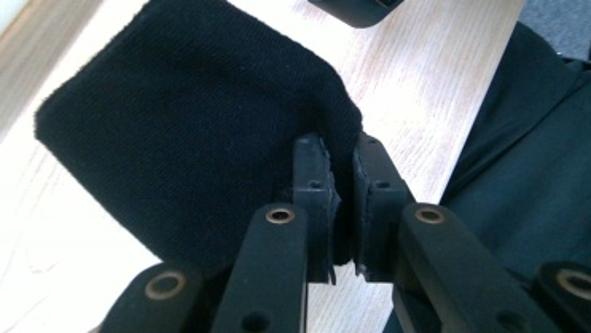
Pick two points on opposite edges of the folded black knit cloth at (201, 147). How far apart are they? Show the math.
Real span ≈ 6.8 cm
Endpoints: (123, 223), (305, 48)
Span in the image = √((305 - 123)² + (223 - 48)²) = 252 px
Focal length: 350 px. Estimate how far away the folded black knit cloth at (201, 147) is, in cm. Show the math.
Distance = focal length · real span / span in the image = 350 · 6.8 / 252 = 9.4 cm
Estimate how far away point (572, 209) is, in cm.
18.7
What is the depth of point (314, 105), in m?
0.096
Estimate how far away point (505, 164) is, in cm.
20.5
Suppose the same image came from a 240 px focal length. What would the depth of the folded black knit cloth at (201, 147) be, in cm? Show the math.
Distance = focal length · real span / span in the image = 240 · 6.8 / 252 = 6.5 cm
